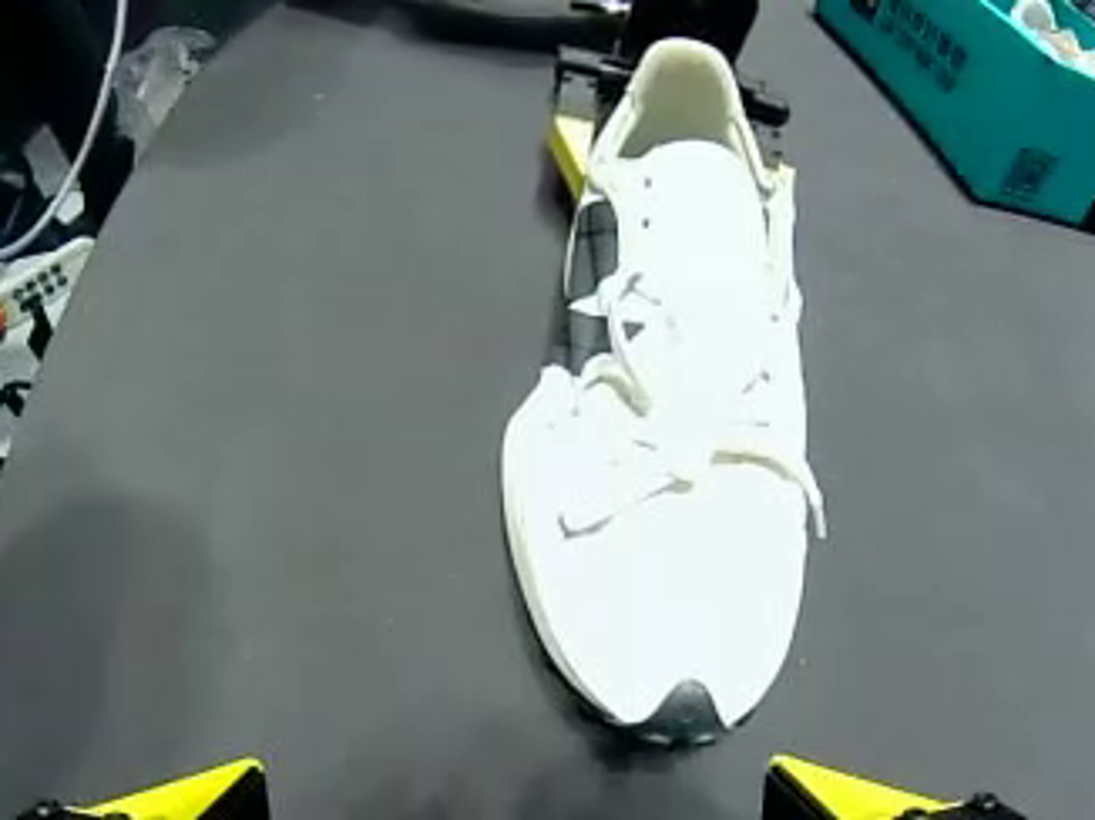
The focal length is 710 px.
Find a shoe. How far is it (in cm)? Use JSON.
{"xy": [660, 499], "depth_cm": 21.7}
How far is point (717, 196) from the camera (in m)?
0.234
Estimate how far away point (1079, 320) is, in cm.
36.7
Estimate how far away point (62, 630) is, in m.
0.247
